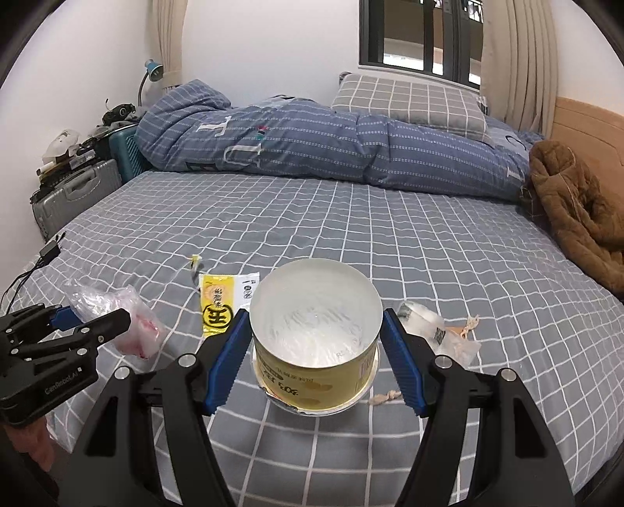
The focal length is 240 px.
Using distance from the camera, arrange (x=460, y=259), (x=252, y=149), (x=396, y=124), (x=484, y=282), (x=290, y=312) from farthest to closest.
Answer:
(x=252, y=149) > (x=396, y=124) > (x=460, y=259) > (x=484, y=282) > (x=290, y=312)

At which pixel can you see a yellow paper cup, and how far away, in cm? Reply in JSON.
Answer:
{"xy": [316, 335], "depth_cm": 10.0}

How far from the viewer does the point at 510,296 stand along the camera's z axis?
0.991ft

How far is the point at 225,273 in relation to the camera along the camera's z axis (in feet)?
1.143

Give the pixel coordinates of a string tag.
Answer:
(433, 327)

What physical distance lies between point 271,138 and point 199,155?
0.305 metres

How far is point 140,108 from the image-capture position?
811 mm

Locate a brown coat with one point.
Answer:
[577,210]

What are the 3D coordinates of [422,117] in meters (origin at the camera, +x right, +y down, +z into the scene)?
(0.366, -0.481, 0.689)

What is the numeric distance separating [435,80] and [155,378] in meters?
1.339

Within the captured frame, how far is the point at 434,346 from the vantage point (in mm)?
214

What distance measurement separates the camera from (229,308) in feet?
0.930

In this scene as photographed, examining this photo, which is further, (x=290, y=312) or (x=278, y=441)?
(x=278, y=441)

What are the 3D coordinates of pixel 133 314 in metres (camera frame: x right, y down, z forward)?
(-0.150, 0.049, 0.148)

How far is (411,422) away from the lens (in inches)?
6.80

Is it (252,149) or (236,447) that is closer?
(236,447)

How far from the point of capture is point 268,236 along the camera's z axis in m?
0.450

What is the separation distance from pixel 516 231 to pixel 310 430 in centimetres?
72.4

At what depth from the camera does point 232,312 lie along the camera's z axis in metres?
0.278

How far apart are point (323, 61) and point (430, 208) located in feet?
2.907
